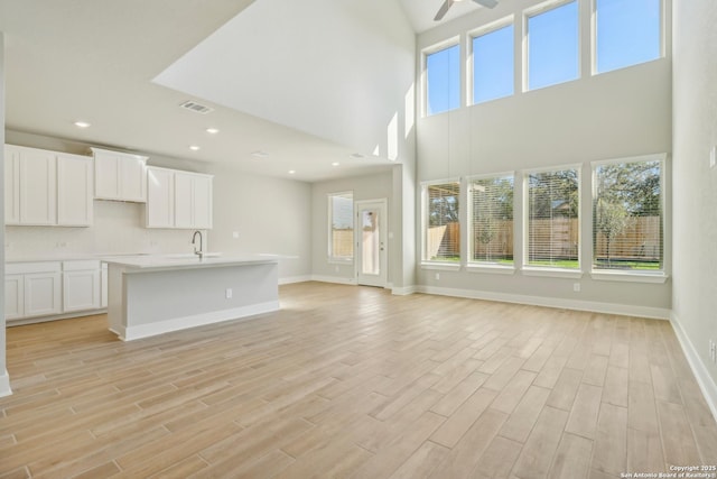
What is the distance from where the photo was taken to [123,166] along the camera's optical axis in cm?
570

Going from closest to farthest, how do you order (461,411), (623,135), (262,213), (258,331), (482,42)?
(461,411) < (258,331) < (623,135) < (482,42) < (262,213)

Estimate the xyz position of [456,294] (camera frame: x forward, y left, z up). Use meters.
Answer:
(6.85, -1.92, -1.08)

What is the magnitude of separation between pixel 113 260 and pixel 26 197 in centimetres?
199

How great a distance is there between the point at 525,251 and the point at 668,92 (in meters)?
2.98

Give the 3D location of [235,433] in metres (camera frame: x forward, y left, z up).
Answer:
(2.07, 0.73, -1.15)

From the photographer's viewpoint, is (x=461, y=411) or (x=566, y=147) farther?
(x=566, y=147)

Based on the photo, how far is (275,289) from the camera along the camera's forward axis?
5.54 metres

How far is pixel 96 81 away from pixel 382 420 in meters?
4.02

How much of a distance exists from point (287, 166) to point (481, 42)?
460cm

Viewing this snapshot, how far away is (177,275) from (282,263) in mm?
4473

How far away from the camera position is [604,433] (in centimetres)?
208

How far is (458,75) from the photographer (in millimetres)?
7012

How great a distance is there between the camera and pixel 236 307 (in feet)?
16.5

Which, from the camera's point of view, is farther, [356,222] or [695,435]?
[356,222]

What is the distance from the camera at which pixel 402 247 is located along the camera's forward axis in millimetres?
7129

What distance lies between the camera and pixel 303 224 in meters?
9.42

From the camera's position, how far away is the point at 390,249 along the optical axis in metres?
8.12

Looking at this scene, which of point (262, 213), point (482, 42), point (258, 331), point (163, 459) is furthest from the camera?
point (262, 213)

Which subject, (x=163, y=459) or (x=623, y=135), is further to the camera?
(x=623, y=135)

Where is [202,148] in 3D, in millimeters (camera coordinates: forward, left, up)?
(5996, 2683, 1558)

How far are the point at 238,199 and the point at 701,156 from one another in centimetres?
746

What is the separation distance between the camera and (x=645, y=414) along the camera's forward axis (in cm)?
230
